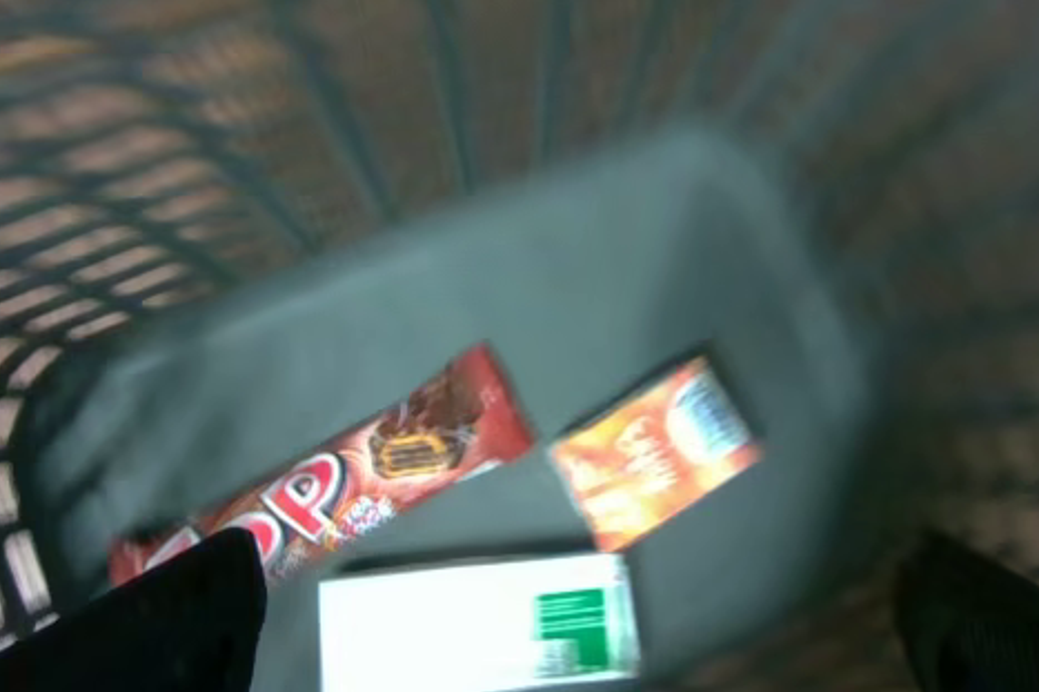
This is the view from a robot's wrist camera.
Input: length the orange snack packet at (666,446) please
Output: approximately 7.7 centimeters
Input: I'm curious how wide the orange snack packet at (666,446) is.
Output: approximately 5.2 centimeters
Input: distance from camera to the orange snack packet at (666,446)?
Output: approximately 30.6 centimeters
